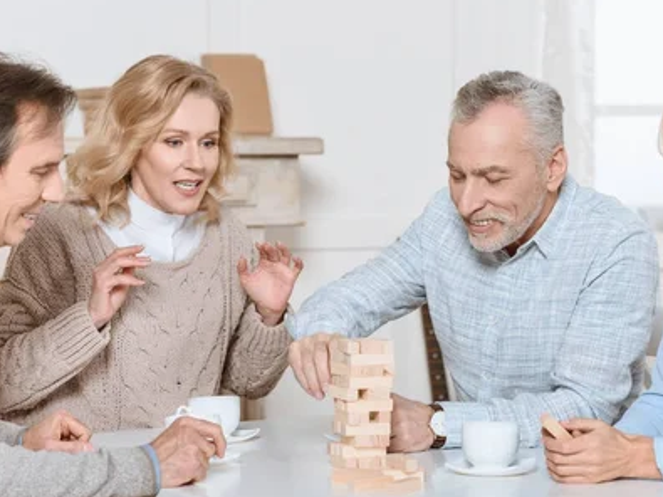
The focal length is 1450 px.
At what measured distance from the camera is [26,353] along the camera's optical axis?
273 cm

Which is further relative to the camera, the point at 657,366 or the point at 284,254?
the point at 284,254

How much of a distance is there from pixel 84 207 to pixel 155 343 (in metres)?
0.33

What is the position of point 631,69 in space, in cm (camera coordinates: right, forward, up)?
(92, 445, 55)

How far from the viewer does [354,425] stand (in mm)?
2099

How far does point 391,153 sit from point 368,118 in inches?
5.3

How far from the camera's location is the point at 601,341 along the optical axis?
252 centimetres

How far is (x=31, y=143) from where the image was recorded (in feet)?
7.05

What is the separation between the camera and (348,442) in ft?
6.97

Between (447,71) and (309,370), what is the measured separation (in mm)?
2307

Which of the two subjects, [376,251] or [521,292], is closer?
[521,292]

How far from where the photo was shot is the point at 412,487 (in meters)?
2.01

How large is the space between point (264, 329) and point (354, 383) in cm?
92

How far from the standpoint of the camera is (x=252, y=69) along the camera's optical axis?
13.6ft

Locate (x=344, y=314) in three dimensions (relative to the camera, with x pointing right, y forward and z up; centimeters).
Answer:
(3, 286, -13)

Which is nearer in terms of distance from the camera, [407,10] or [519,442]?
[519,442]

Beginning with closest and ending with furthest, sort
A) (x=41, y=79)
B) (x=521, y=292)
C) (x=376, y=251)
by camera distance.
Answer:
1. (x=41, y=79)
2. (x=521, y=292)
3. (x=376, y=251)

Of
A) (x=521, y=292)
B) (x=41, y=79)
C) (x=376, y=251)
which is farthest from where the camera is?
(x=376, y=251)

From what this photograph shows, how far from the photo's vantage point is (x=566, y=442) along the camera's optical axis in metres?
2.06

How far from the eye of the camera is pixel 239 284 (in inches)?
119

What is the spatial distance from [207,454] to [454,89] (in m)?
2.68

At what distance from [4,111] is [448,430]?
2.87 ft

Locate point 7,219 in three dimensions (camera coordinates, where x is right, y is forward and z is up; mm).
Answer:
(-482, 2160, 44)
